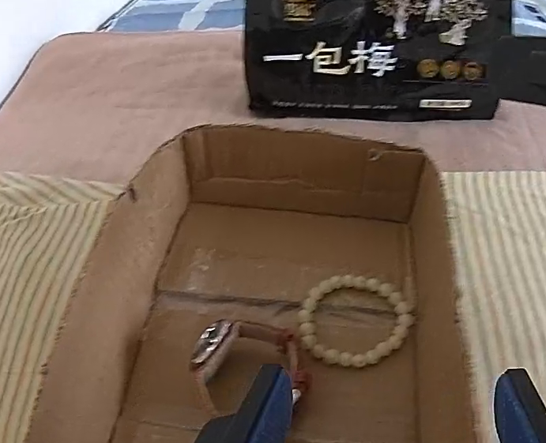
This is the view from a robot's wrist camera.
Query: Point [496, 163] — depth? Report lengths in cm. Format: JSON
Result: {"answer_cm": 37.2}
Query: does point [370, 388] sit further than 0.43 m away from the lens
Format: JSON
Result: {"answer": false}
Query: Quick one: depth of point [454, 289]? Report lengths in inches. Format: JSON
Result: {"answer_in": 8.2}
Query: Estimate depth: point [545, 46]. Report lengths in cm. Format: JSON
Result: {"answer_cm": 9.9}
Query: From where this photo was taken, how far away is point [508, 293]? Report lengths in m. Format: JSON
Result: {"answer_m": 0.274}
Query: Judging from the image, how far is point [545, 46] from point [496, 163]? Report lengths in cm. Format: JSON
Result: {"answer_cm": 29.8}
